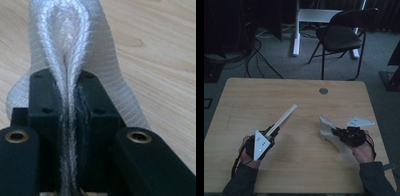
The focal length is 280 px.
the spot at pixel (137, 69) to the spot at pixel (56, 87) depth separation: 15.0 centimetres
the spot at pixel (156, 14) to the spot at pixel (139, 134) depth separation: 20.8 centimetres
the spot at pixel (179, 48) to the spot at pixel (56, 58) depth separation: 15.6 centimetres
